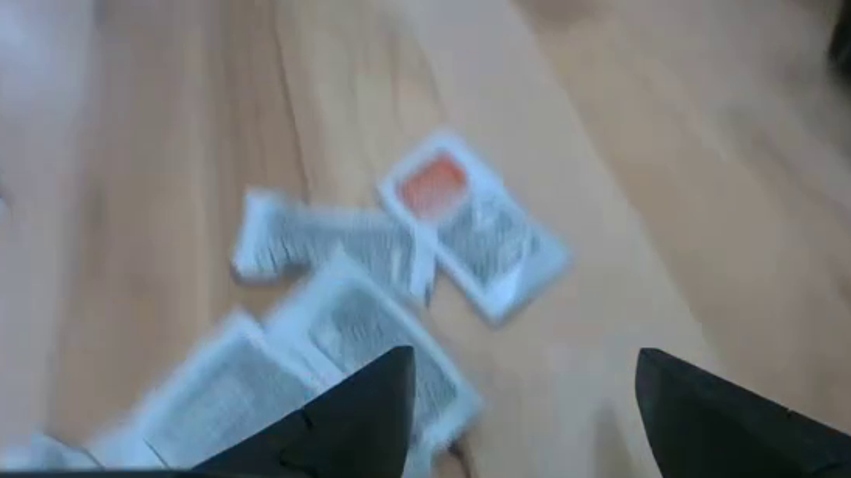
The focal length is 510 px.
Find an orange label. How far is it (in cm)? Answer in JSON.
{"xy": [435, 187], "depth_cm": 16.4}
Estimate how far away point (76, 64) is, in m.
0.202
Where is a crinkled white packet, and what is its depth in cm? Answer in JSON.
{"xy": [500, 255], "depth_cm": 15.1}
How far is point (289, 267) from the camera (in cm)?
15.0
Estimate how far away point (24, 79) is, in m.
0.198
